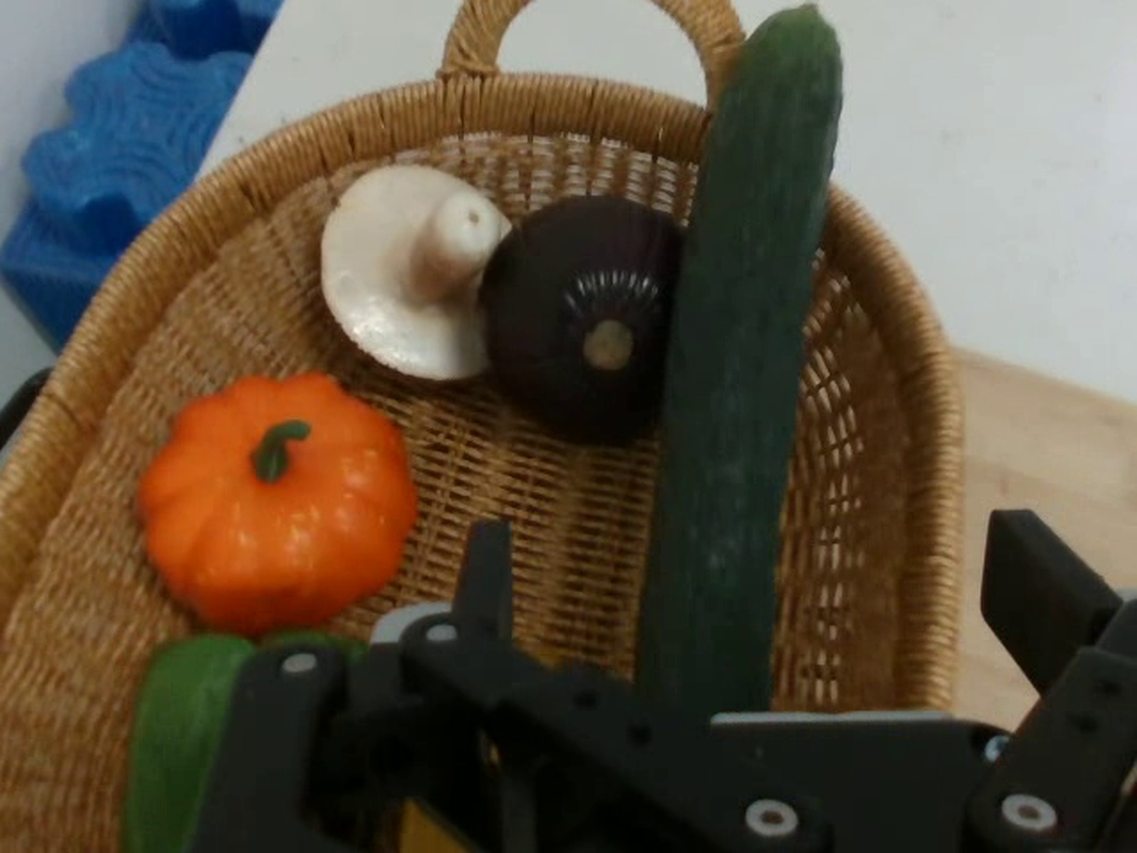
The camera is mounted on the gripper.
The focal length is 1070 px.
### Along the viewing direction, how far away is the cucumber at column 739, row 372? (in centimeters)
29.4

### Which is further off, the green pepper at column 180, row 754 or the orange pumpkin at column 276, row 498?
orange pumpkin

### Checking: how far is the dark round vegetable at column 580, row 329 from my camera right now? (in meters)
0.328

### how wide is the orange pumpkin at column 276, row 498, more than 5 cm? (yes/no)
Yes.

